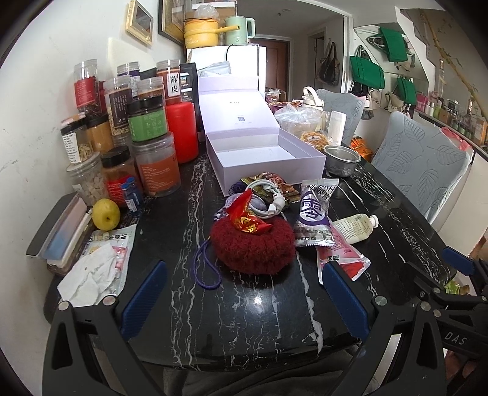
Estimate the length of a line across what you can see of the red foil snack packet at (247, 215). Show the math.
Real size ≈ 5.0 cm
Edges: (237, 198), (258, 234)
Apparent size = √((258 - 237)² + (234 - 198)²) = 42 px
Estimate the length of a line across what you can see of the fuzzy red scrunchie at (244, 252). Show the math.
Real size ≈ 9.4 cm
Edges: (212, 245), (294, 245)
Apparent size = 294 - 212 = 82 px
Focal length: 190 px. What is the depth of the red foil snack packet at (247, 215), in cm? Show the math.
Depth = focal length × real size / apparent size = 190 × 5.0 / 42 = 22.6 cm
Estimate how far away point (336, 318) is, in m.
0.162
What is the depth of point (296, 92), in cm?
316.2
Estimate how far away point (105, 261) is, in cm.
20.3
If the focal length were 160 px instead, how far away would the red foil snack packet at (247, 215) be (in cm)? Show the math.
Depth = focal length × real size / apparent size = 160 × 5.0 / 42 = 19.0 cm
